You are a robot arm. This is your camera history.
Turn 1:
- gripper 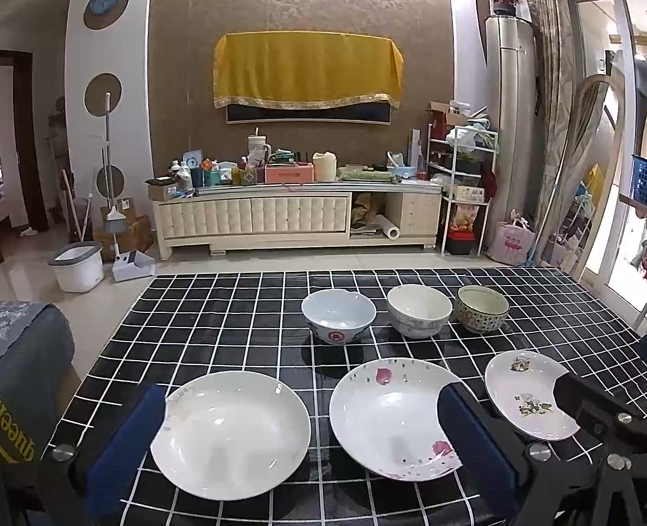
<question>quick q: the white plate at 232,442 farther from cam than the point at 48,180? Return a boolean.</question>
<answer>False</answer>
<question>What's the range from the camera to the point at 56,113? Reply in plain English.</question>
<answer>It's roughly 2.20 m from the lens.</answer>
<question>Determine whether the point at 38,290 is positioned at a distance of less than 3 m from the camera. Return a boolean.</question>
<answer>True</answer>
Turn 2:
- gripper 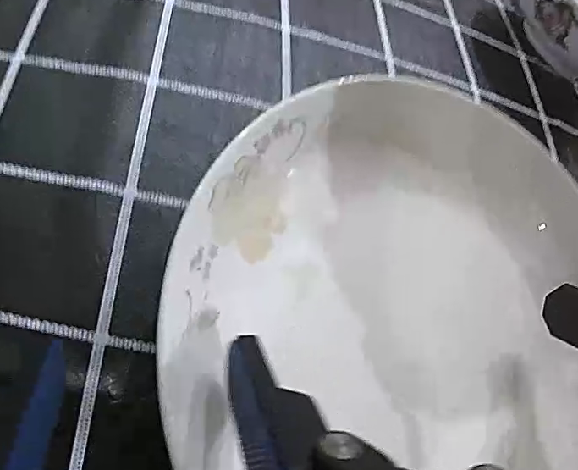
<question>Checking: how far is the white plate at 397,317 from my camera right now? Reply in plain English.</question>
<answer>0.16 m or so.</answer>
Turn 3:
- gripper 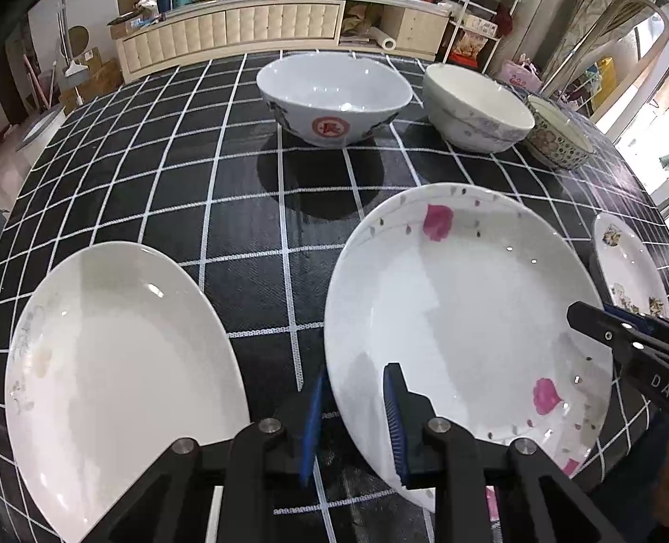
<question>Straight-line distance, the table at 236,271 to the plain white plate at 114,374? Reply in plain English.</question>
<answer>Straight line: 0.09 m.</answer>
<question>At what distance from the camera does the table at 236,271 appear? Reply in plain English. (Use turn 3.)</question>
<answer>That's 0.16 m.</answer>
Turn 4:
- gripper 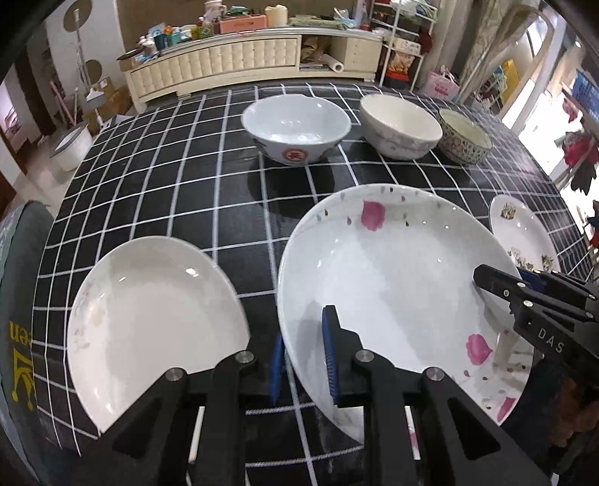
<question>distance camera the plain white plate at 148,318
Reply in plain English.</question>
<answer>It's about 0.15 m away.</answer>
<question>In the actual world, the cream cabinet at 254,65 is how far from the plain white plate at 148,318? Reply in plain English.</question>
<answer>Around 1.57 m.</answer>
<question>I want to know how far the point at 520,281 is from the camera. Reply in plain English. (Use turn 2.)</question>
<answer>I'd say 0.18 m.</answer>
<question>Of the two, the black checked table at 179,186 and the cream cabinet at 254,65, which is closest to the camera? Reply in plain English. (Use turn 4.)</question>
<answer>The black checked table is the nearer one.</answer>
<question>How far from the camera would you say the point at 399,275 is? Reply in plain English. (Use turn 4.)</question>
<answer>Looks like 0.16 m.</answer>
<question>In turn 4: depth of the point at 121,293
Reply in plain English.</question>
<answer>Approximately 0.15 m.</answer>
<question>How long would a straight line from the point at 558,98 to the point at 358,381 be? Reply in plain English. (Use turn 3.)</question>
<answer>Close to 2.35 m.</answer>
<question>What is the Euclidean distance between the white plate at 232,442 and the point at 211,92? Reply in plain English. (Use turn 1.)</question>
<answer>2.05 m</answer>
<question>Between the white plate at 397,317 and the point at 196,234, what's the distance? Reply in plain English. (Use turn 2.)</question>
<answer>Approximately 0.08 m.</answer>
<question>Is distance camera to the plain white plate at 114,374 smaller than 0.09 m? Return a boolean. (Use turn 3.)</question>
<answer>False</answer>
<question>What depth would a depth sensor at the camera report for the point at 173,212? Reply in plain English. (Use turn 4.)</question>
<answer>Approximately 0.22 m.</answer>
